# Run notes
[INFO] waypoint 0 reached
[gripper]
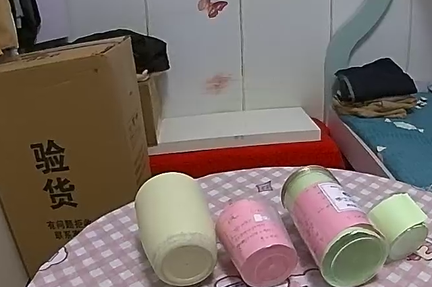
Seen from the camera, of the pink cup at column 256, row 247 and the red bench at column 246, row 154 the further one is the red bench.
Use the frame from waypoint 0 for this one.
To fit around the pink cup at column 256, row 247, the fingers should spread 59 millimetres.
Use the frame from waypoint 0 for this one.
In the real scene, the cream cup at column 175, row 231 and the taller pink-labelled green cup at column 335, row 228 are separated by 144 millimetres, point to point.
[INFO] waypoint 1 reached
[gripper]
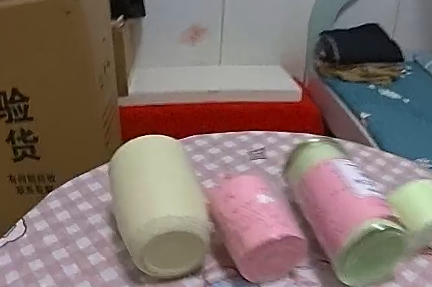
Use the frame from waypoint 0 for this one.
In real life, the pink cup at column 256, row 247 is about 91 millimetres long.
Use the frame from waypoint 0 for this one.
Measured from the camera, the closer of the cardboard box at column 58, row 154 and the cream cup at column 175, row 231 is the cream cup.
